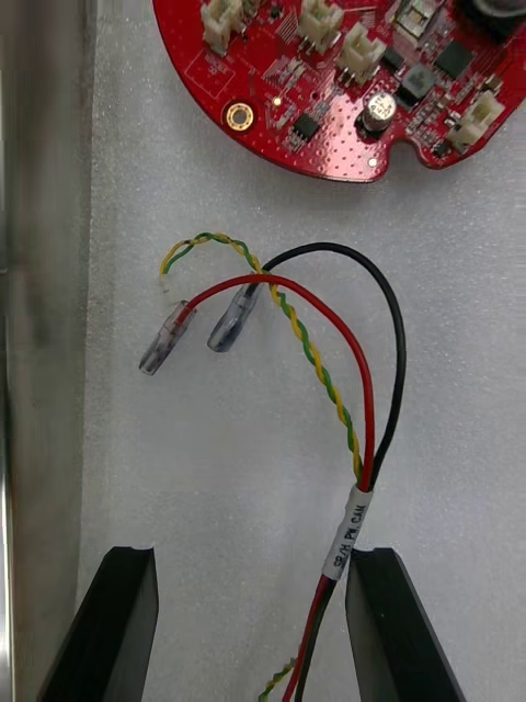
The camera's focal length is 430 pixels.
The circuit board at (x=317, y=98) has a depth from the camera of 9.4 cm.
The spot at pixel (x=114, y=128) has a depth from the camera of 11.4 cm.
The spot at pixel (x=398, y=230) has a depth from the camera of 10.9 cm.
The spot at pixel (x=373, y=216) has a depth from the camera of 10.9 cm.
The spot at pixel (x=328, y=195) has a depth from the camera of 11.0 cm.
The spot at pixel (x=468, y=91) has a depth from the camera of 9.2 cm.
